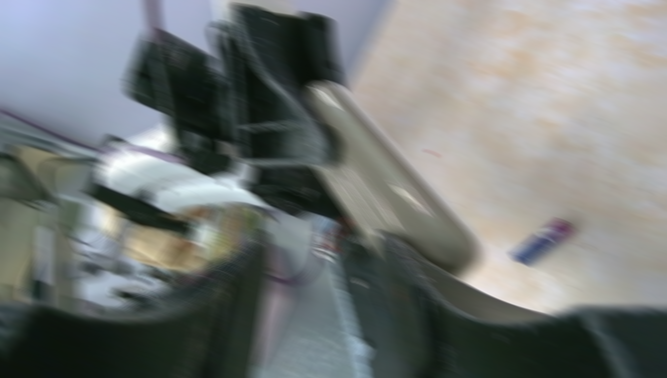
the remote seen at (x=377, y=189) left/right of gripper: Right
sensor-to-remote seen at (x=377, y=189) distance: 6.1 inches
